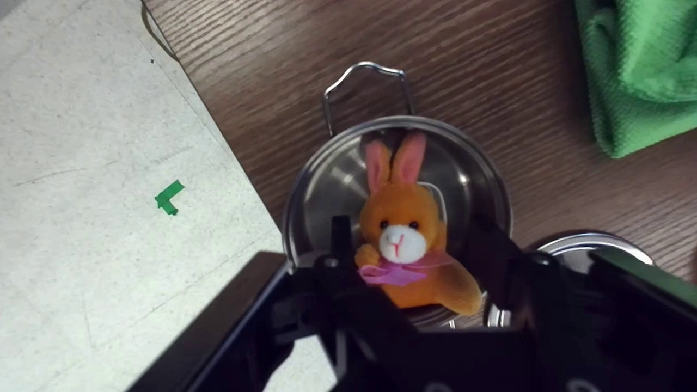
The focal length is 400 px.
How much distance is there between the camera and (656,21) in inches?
5.94

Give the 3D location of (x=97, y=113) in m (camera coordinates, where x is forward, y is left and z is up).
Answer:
(0.834, 0.525, 0.174)

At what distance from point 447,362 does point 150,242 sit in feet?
3.136

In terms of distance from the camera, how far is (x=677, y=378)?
0.320ft

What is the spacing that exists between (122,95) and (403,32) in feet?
2.711

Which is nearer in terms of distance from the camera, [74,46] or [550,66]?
[550,66]

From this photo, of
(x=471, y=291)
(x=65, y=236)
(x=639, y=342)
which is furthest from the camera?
(x=65, y=236)

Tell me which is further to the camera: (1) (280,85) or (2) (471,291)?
(1) (280,85)

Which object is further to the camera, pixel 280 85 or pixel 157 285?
pixel 157 285

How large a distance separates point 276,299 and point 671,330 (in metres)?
0.099

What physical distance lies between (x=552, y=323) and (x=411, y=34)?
0.440 ft

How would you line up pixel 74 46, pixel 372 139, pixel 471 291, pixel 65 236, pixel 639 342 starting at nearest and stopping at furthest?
1. pixel 639 342
2. pixel 471 291
3. pixel 372 139
4. pixel 74 46
5. pixel 65 236

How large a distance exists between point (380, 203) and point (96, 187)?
0.913 meters

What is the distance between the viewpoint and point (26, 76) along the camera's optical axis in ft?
2.665

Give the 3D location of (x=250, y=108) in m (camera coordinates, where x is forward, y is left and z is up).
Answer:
(0.184, 0.045, 0.041)

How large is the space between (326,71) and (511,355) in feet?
0.451

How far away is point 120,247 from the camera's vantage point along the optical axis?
0.911 m

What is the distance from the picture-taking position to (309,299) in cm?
11.3

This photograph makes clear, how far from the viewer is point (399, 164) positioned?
0.164 metres

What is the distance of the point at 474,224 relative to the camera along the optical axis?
0.525ft

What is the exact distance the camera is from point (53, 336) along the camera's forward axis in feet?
3.166

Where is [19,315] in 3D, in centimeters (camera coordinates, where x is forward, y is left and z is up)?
(94.5, 77.8, -28.0)

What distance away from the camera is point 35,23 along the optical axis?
2.586ft
